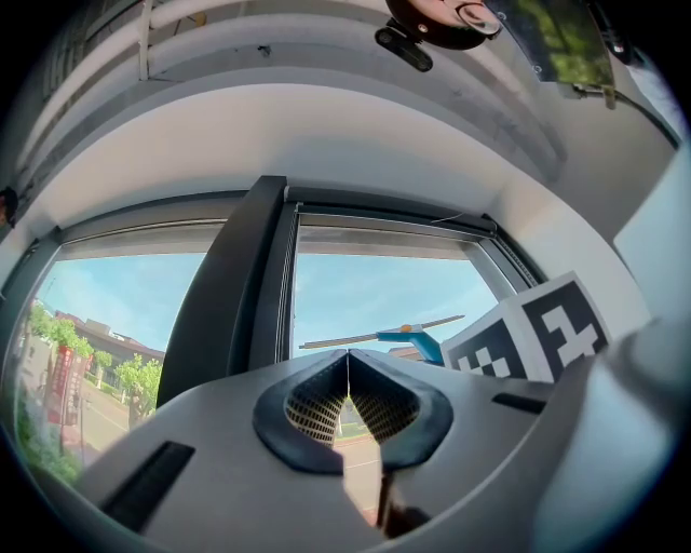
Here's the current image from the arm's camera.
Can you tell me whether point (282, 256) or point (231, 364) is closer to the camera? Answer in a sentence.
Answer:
Depth-wise, of point (282, 256) and point (231, 364), the nearer is point (231, 364).
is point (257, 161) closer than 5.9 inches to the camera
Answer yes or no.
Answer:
no
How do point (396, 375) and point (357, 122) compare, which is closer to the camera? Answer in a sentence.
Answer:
When point (396, 375) and point (357, 122) are compared by distance to the camera, the closer is point (396, 375).
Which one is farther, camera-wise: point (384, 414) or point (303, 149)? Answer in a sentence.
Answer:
Checking point (384, 414) against point (303, 149), the farther from the camera turns out to be point (303, 149).
